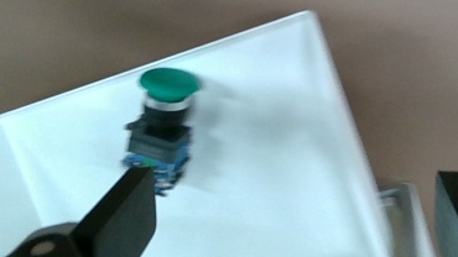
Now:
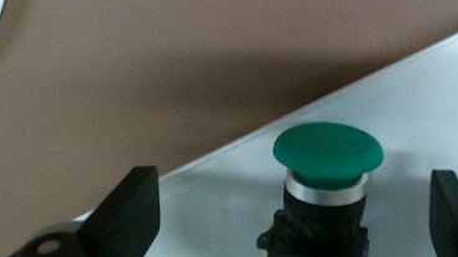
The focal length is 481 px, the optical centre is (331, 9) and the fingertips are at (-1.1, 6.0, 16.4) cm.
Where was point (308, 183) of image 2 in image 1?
[156, 99]
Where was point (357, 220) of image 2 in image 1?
[182, 120]
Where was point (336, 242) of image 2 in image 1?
[168, 129]
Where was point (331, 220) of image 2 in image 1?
[167, 118]
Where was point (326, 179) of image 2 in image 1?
[166, 97]
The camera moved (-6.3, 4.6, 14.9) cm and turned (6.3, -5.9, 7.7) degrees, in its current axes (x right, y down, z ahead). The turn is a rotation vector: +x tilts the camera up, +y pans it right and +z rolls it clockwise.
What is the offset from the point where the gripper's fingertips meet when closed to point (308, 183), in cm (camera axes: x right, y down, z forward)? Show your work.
Match in image 1: (156, 99)
Lens distortion: small
With the camera's turn undone = (156, 99) rotated by (-6.3, 5.9, -7.7) degrees = (223, 171)
Shift in x = 223 − 308 = -85 px
Pixels from centre = 223 − 331 = -108 px
Depth = (focal length × move right − pixels from centre × move ahead) ÷ shift = (481 × (-6.3) − (-108) × 14.9) ÷ (-85) = (-3030.3 − (-1609.2)) ÷ (-85) = -1421.1 ÷ (-85) = 16.7 cm
Right of the camera = (x − centre x) × depth ÷ focal length = (308 − 331) × 16.7 ÷ 481 = -0.8 cm
Down from the camera = (y − centre y) × depth ÷ focal length = (183 − 9) × 16.7 ÷ 481 = 6.0 cm
From the fingertips = (right, down, depth) − fingertips = (-0.8, 6.0, 16.7) − (-1.1, 6.0, 16.4) = (0.3, 0.0, 0.3) cm
Would closing now pinch that exact spot? yes
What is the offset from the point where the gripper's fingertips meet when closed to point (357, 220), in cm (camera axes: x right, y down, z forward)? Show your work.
Match in image 1: (182, 120)
Lens distortion: small
With the camera's turn undone = (182, 120) rotated by (-6.3, 5.9, -7.7) degrees = (250, 190)
Shift in x = 250 − 357 = -107 px
Pixels from centre = 250 − 331 = -81 px
Depth = (focal length × move right − pixels from centre × move ahead) ÷ shift = (481 × (-6.3) − (-81) × 14.9) ÷ (-107) = (-3030.3 − (-1206.9)) ÷ (-107) = -1823.4 ÷ (-107) = 17.0 cm
Right of the camera = (x − centre x) × depth ÷ focal length = (357 − 331) × 17.0 ÷ 481 = 0.9 cm
Down from the camera = (y − centre y) × depth ÷ focal length = (220 − 9) × 17.0 ÷ 481 = 7.5 cm
From the fingertips = (right, down, depth) − fingertips = (0.9, 7.5, 17.0) − (-1.1, 6.0, 16.4) = (2.0, 1.5, 0.6) cm
Would closing now pinch that exact spot? maybe
